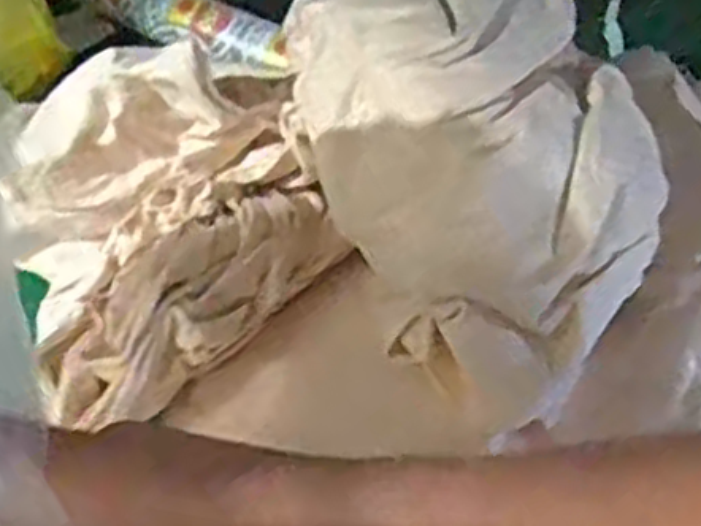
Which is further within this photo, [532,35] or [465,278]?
[532,35]

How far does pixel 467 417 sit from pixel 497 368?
0.029 metres

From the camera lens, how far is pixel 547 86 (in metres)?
0.531

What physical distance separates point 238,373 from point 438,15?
0.221 metres

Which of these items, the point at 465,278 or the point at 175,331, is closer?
the point at 465,278

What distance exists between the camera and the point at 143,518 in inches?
11.53

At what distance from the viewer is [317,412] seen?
0.537 meters

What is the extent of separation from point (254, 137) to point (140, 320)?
0.134 metres

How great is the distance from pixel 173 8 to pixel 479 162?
0.419 metres

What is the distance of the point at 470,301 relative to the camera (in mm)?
480

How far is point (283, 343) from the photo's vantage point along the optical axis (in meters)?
0.581

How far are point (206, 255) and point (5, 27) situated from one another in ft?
1.075

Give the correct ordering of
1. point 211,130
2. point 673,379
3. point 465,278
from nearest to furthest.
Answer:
point 465,278, point 673,379, point 211,130

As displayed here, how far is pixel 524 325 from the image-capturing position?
0.475 metres

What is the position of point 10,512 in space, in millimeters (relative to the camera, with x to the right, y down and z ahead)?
(-92, 68, 293)

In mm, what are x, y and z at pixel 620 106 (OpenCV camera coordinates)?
(139, -80, 537)

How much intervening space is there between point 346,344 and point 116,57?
201 millimetres

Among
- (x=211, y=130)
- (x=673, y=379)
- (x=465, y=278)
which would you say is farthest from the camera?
(x=211, y=130)

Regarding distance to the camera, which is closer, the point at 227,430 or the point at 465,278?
the point at 465,278

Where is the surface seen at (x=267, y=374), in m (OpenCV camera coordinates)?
(-0.045, 0.060, 0.574)

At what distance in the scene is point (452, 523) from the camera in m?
0.304

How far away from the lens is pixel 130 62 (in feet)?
1.921

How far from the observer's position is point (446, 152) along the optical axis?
0.487 meters
